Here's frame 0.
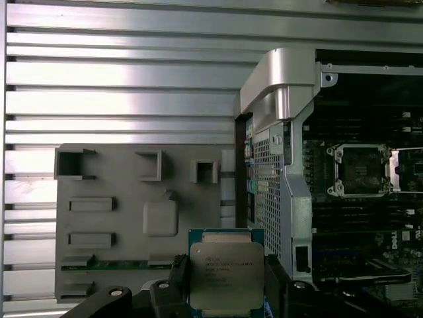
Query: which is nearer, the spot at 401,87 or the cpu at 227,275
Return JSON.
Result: {"answer": "cpu at 227,275"}
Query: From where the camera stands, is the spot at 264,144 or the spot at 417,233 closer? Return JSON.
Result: {"answer": "spot at 264,144"}
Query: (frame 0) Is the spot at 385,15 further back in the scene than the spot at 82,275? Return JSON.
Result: {"answer": true}
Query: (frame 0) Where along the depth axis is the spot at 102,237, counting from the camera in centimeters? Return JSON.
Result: {"answer_cm": 33.8}
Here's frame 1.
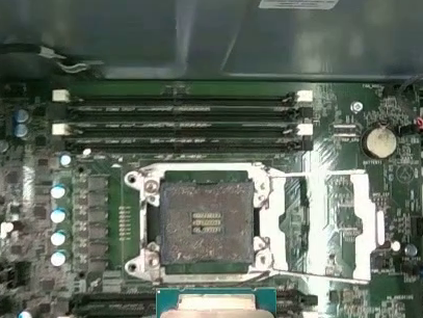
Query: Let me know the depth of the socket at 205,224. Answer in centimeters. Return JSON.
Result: {"answer_cm": 25.8}
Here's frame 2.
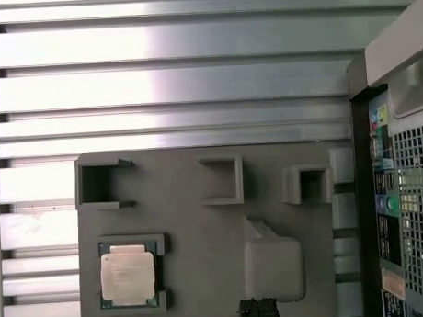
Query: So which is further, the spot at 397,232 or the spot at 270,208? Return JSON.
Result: {"answer": "spot at 270,208"}
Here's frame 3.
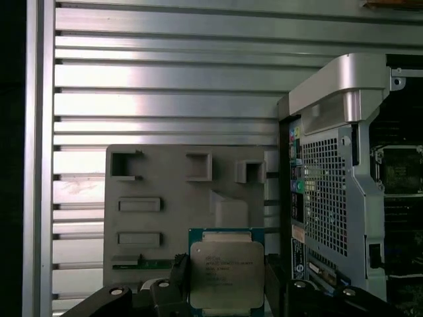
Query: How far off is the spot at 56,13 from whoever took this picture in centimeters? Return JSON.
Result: {"answer_cm": 36.0}
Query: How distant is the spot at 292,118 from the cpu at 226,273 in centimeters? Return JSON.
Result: {"answer_cm": 24.7}
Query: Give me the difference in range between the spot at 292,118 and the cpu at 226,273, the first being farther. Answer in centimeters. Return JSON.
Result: {"answer_cm": 19.2}
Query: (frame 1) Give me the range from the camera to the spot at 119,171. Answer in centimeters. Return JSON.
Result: {"answer_cm": 25.9}
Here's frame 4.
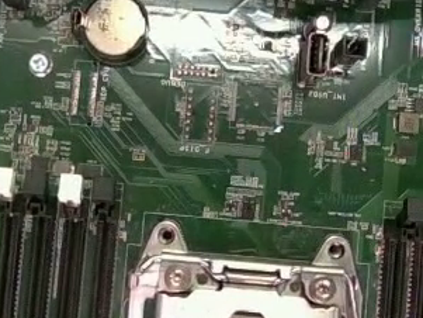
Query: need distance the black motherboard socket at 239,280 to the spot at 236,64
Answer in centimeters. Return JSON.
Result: {"answer_cm": 7.1}
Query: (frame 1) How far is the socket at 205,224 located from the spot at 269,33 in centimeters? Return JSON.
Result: {"answer_cm": 12.0}
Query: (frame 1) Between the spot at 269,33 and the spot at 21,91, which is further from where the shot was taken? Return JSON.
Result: {"answer": "spot at 21,91"}
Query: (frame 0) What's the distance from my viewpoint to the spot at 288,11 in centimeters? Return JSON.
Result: {"answer_cm": 38.9}
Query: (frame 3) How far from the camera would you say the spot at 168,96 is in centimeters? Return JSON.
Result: {"answer_cm": 37.0}
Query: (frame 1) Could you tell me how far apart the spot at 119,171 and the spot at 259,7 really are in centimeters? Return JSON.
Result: {"answer_cm": 13.6}
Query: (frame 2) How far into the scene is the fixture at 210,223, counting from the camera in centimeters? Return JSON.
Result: {"answer_cm": 31.2}
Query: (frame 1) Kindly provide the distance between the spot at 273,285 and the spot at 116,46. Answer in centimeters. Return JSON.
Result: {"answer_cm": 17.1}
